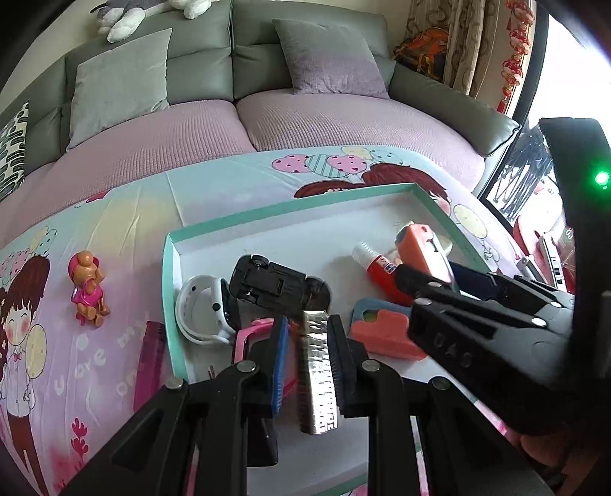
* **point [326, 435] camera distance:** 131 mm
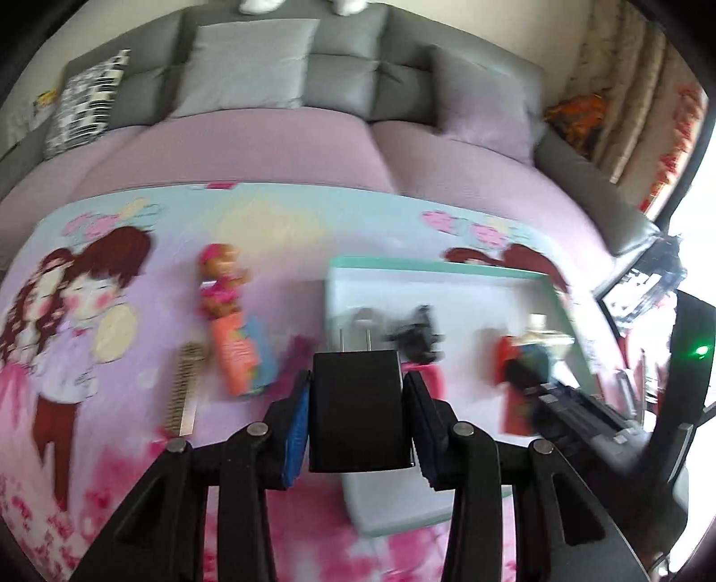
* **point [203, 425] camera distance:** 181 mm
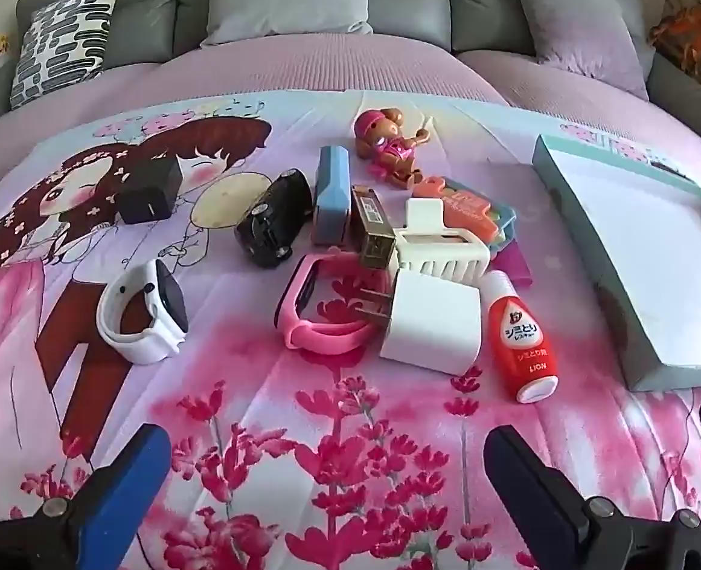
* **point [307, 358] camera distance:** 170 mm
